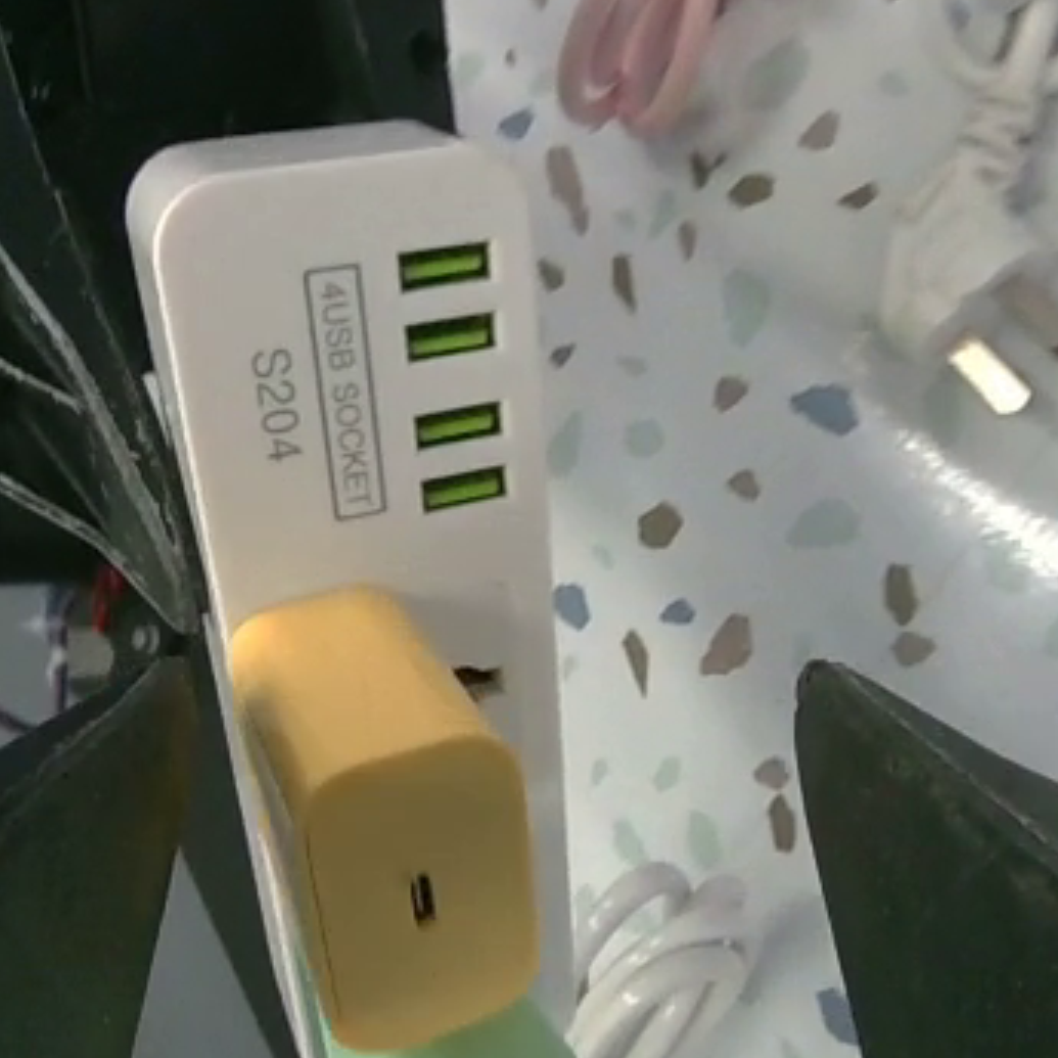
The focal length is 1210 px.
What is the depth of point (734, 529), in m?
0.310
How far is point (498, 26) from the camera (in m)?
0.379
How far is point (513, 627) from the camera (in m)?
0.172
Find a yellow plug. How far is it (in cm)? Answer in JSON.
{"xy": [400, 795], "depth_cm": 13.2}
